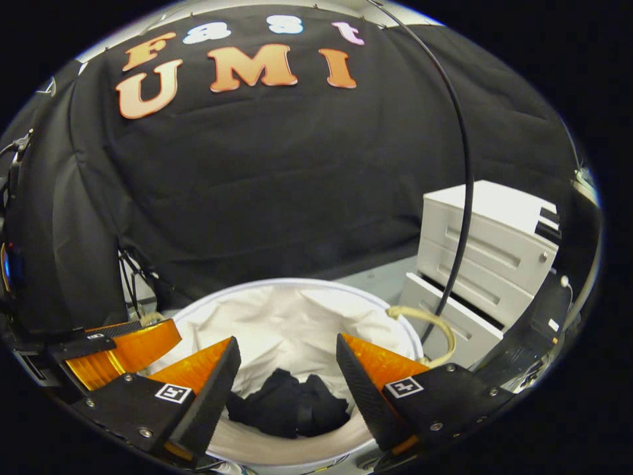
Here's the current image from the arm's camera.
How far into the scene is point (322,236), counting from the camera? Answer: About 102.3 cm from the camera.
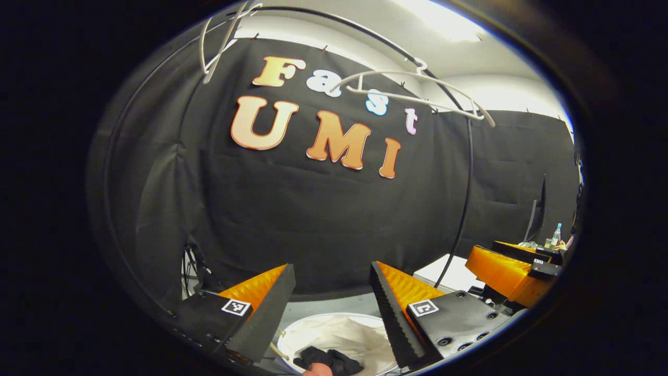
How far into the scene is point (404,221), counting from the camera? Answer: About 117.9 cm from the camera.
